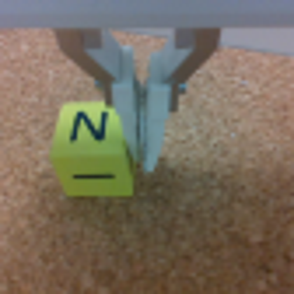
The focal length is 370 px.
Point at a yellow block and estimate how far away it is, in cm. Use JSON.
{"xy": [89, 155], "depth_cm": 15.5}
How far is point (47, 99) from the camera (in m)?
0.237
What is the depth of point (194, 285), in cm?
15.6
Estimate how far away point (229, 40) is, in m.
0.262
